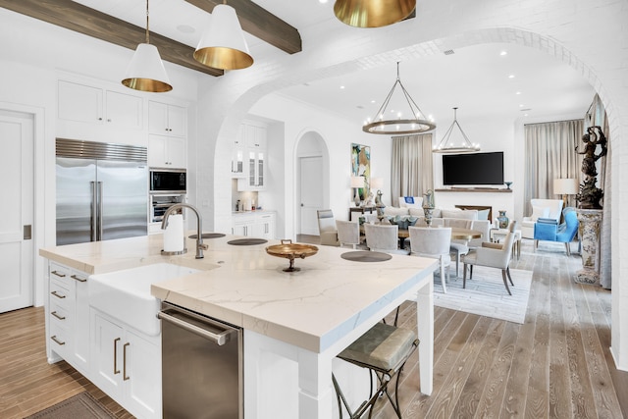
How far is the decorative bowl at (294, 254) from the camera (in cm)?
179.9
